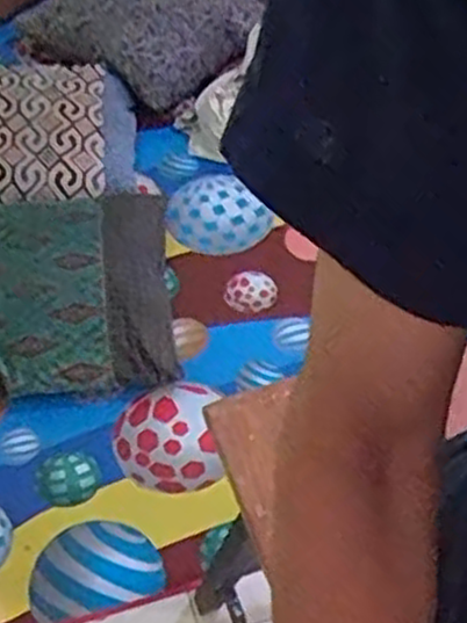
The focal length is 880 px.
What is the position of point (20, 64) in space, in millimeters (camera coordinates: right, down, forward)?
(-473, -548, 1960)

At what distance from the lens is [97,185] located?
1.748 m

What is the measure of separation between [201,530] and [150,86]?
3.244 ft

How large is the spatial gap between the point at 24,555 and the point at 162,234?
67.5 cm

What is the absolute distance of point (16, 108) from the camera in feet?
5.991

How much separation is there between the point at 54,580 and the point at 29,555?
0.060 m

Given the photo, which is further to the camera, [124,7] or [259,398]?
[124,7]

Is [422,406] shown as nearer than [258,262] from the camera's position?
Yes

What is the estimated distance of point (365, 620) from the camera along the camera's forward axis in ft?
1.130

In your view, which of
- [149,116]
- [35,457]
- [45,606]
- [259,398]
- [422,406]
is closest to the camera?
[422,406]

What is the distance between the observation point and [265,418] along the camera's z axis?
890mm

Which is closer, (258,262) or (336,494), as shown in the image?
(336,494)

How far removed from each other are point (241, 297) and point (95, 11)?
881 millimetres

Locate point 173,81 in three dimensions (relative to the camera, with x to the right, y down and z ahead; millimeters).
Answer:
(-132, -502, 1945)

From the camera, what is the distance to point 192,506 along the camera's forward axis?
139.9 centimetres

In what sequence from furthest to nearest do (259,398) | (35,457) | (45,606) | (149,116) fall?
(149,116)
(35,457)
(45,606)
(259,398)

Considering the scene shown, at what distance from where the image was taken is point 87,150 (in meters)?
1.762

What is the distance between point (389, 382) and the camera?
0.331 m

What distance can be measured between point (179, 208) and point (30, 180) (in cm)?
29.9

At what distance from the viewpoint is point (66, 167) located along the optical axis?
5.741 ft

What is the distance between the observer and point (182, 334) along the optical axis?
1.618 m

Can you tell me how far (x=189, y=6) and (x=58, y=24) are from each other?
322mm

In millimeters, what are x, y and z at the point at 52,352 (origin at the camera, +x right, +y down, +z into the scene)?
(-306, 69, 1480)
